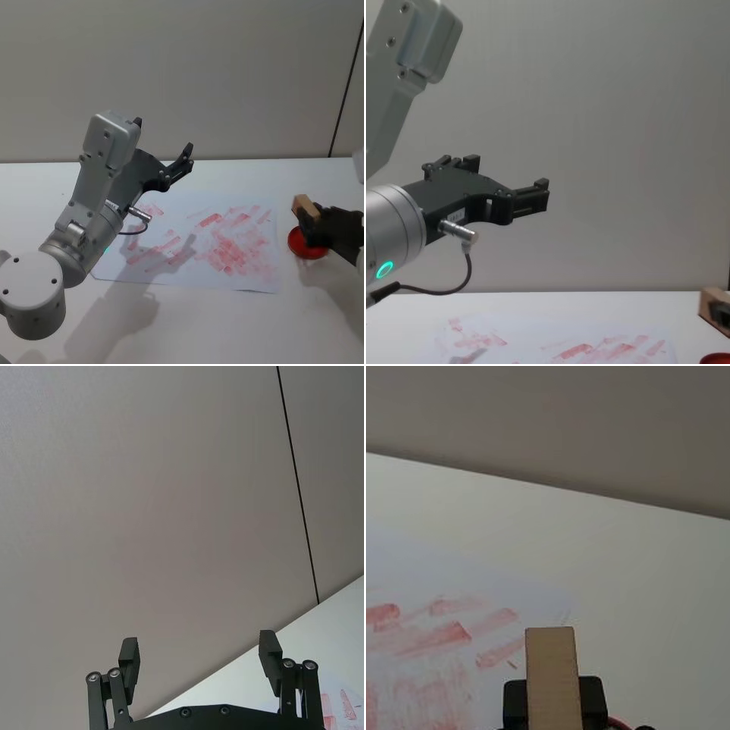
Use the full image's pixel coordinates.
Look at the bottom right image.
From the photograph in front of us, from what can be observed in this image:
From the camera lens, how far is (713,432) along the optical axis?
32.0cm

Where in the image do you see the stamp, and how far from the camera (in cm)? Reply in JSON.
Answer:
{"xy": [554, 696], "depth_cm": 16.1}

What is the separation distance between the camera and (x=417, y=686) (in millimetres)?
272

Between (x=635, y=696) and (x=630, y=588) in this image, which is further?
(x=630, y=588)

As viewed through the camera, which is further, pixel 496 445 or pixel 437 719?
pixel 496 445

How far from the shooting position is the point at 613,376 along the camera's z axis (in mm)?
321

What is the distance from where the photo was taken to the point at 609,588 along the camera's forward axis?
1.034 feet

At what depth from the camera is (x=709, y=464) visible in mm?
336

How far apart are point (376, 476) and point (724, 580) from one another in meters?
0.28

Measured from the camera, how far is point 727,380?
29.6 cm

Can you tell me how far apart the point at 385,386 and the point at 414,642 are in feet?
0.73

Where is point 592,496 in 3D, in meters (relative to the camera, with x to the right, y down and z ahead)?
(0.035, -0.040, 0.382)

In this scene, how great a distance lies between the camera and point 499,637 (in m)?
0.29

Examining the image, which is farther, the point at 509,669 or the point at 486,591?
the point at 486,591

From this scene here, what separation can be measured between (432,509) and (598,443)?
0.14 m

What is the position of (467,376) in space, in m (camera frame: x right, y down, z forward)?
(-0.059, -0.126, 0.361)

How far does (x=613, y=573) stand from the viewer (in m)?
0.32

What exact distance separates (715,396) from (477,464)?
0.20 meters
